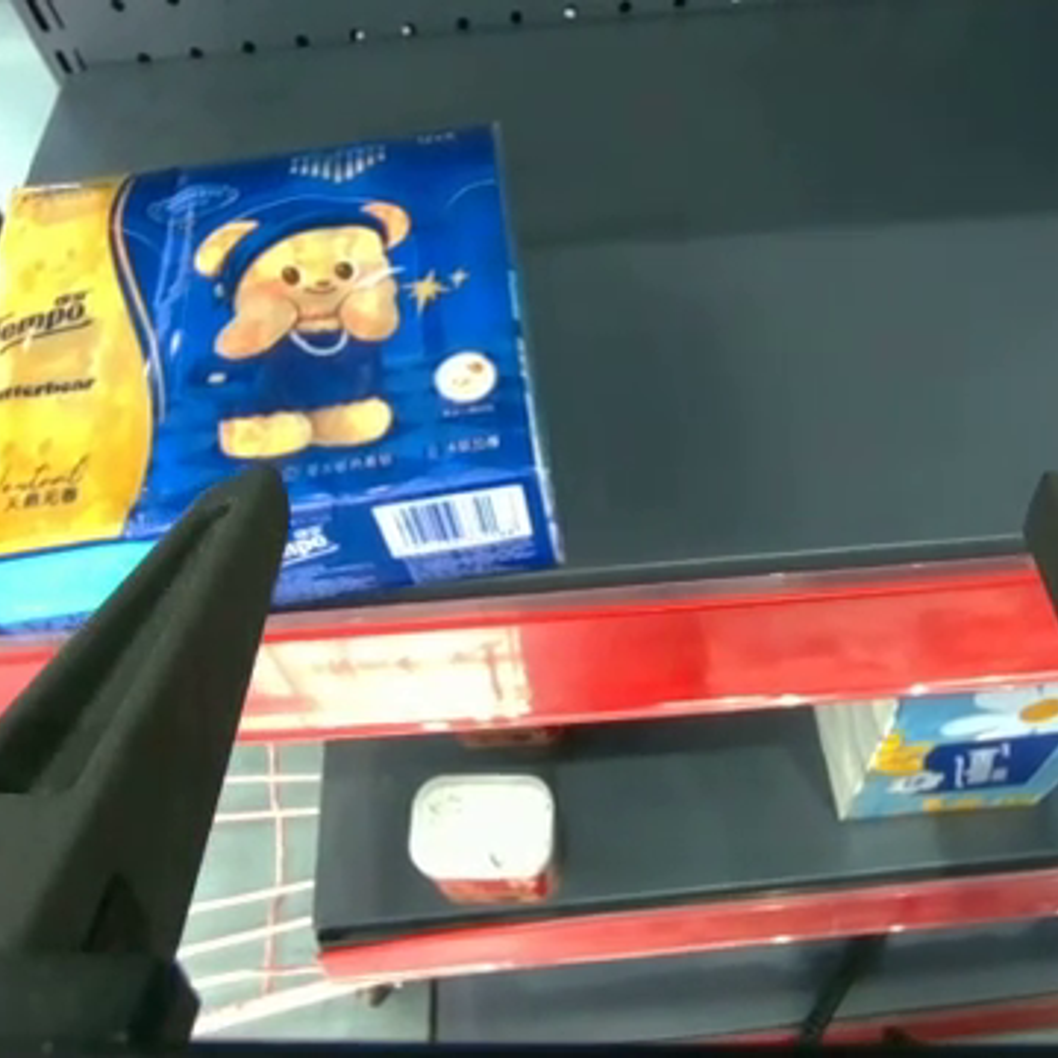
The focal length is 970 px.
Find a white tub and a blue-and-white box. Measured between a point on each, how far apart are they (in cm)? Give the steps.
White tub: pixel (483, 839), depth ≈ 58.3 cm
Blue-and-white box: pixel (968, 753), depth ≈ 56.8 cm
Difference across the image ≈ 29.4 cm
Depth difference = 58.3 - 56.8 = 1.5 cm
Total distance = √(difference across the image² + depth difference²) = √(29.4² + 1.5²) = 29.4 cm
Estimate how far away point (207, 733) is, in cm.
9.9
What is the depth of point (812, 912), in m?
0.647
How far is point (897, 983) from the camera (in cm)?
102.7
